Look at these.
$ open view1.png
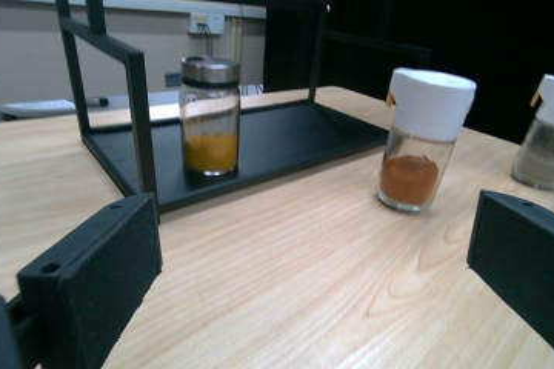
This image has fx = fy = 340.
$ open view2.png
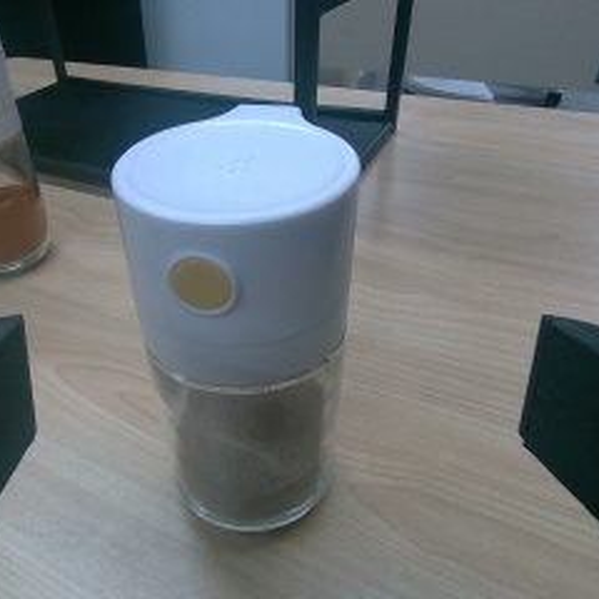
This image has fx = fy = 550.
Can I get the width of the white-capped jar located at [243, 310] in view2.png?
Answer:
It measures about 5.3 centimeters.
